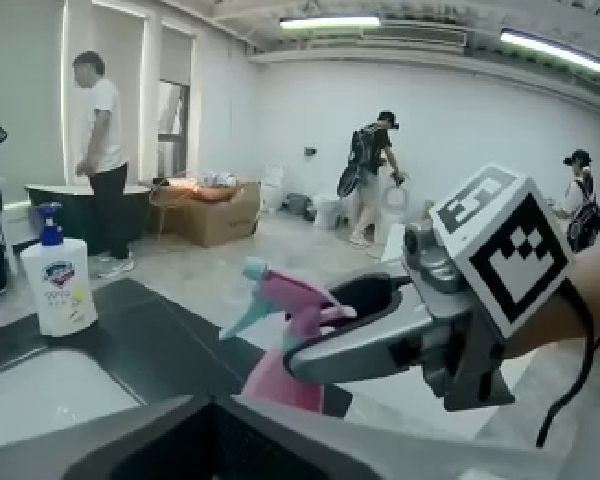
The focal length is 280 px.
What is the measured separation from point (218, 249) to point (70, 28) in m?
2.669

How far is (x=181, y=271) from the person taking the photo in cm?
205.0

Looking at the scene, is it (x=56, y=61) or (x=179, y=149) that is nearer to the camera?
(x=56, y=61)

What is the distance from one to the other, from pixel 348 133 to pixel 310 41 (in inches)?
59.57

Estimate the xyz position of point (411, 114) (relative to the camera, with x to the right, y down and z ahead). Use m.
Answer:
(1.605, -1.708, 3.834)

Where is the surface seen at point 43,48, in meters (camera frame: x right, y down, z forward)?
(-2.157, -1.887, 1.541)

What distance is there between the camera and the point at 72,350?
0.289 meters

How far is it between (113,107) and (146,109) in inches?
62.00

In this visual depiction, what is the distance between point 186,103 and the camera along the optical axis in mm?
3486

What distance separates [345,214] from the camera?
13.569ft

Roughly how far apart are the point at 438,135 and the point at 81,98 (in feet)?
14.212

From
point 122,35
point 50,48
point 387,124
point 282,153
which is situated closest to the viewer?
point 50,48

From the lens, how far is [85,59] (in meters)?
1.339

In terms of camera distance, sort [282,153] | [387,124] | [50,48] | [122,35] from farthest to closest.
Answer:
[282,153], [387,124], [122,35], [50,48]

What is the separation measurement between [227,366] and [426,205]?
4199mm

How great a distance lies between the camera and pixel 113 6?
199.8 centimetres

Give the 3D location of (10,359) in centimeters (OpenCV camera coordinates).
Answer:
(-38.9, 17.1, 22.4)

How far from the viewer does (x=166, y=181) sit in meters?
2.683

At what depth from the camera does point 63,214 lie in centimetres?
162.5

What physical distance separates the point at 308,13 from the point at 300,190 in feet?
8.451

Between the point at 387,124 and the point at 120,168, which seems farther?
the point at 387,124

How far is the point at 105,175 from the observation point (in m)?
1.597
